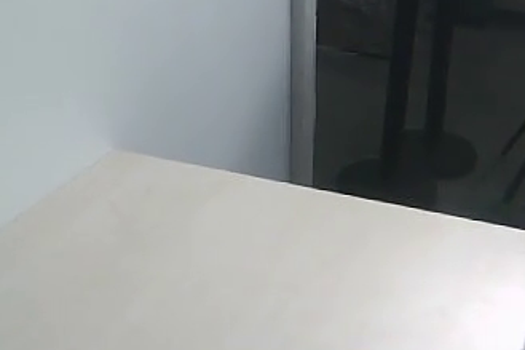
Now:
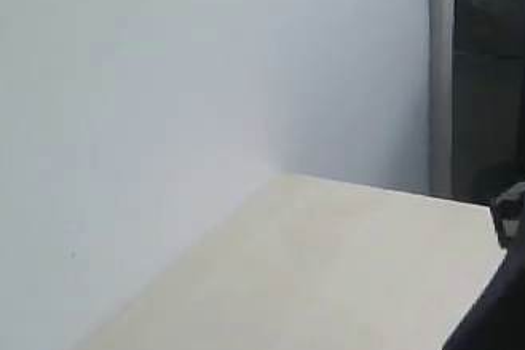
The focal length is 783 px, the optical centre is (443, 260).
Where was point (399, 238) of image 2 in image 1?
[253, 226]
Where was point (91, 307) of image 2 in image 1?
out of view
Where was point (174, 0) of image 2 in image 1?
out of view
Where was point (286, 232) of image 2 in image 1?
[121, 215]
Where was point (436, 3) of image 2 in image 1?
out of view
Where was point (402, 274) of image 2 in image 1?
[255, 263]
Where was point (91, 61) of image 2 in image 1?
out of view
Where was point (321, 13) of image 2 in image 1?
out of view
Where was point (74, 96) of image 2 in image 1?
out of view
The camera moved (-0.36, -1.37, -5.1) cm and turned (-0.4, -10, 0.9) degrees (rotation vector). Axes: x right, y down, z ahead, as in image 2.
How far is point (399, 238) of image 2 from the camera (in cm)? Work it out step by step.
In image 1: (253, 226)
Lens distortion: small
Corrected for the turn = (253, 226) rotated by (0.4, 10, -0.9) degrees = (393, 223)
Parallax in y = 223 - 238 = -15 px
Pixels from centre = 223 - 260 = -37 px
Depth = (focal length · move down - pixels from centre · move ahead) / parallax = (783 · (-1.37) - (-37) · (-5.1)) / (-15) = (-1072.71 - 188.7) / (-15) = -1261.41 / (-15) = 84.1 cm
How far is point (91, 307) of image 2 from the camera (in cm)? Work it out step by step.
In image 1: out of view, so can't triangulate
Depth ≈ 69.5 cm
